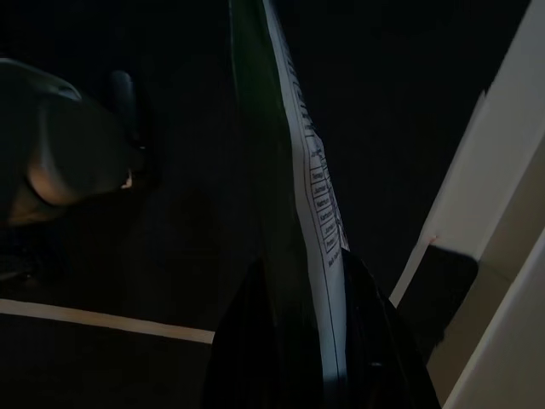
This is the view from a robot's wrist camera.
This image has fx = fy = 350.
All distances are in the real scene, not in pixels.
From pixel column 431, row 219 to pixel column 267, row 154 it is 66.6 cm.
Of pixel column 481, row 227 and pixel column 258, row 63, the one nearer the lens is pixel column 258, row 63.
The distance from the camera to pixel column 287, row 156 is 6.9 cm.
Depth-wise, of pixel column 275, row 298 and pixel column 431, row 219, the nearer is pixel column 275, row 298.
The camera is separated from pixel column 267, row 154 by 7.0 cm.
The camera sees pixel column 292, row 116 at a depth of 7.0 cm.
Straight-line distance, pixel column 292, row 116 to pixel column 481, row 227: 72.9 cm.
